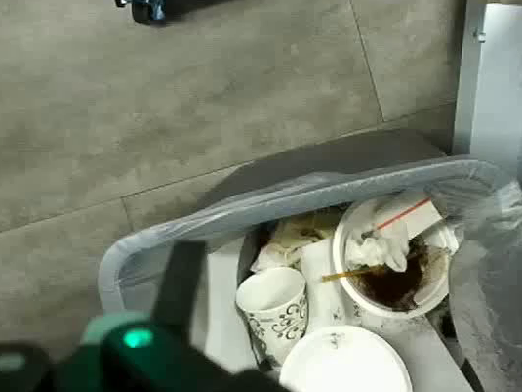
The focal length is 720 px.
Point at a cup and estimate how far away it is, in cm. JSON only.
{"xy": [275, 326], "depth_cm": 88.2}
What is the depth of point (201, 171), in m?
1.203
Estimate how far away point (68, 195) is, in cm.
124.2
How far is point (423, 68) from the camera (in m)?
1.118
